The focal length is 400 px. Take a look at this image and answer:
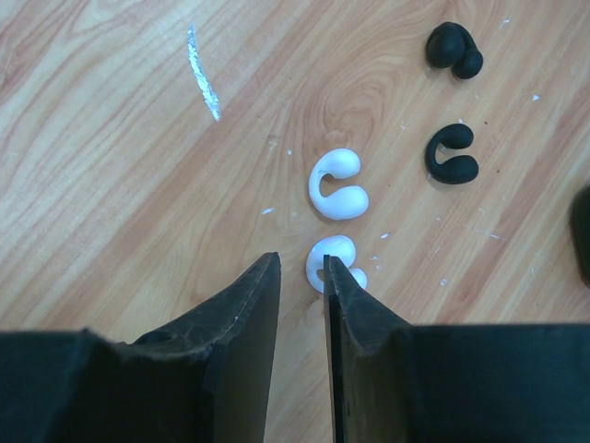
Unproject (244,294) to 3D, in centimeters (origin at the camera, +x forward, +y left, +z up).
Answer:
(10.3, 1.3, -1.9)

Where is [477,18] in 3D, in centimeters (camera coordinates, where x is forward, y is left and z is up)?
(17.7, -8.4, 9.4)

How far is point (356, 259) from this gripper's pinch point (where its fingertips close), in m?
0.033

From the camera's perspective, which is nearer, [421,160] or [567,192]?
[421,160]

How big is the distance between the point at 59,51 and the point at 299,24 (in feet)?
0.278

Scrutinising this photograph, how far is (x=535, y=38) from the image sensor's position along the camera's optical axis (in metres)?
0.187

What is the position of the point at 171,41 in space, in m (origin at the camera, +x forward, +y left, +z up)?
(0.142, 0.044, 0.064)

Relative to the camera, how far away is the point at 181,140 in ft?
0.482

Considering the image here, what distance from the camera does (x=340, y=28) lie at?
15.9 cm

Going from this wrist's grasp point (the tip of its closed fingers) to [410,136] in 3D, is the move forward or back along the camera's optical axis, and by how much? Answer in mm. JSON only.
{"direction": "forward", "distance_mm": 23}

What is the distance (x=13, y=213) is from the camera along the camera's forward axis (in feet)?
0.442

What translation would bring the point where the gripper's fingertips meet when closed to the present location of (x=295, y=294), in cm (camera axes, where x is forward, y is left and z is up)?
(1.6, 0.2, -1.3)

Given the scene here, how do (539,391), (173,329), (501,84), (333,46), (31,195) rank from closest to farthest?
(539,391) < (173,329) < (31,195) < (333,46) < (501,84)

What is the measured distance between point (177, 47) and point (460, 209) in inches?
5.51

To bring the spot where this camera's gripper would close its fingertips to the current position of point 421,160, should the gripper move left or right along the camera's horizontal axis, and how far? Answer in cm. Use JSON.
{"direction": "right", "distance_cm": 5.5}

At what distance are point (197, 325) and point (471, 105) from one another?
160mm

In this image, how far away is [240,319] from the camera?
8.7 cm

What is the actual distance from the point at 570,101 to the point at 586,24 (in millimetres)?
40

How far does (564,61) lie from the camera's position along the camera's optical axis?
194 mm

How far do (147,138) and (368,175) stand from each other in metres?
0.088

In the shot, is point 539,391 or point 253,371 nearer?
point 539,391

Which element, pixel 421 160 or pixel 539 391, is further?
pixel 421 160

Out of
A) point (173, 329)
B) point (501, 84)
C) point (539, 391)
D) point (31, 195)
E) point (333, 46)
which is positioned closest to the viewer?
point (539, 391)

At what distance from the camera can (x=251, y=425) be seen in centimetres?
9.4

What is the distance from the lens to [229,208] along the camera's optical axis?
0.506ft

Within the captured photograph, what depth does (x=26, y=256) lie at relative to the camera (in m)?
0.137

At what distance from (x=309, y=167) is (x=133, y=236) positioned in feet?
0.235
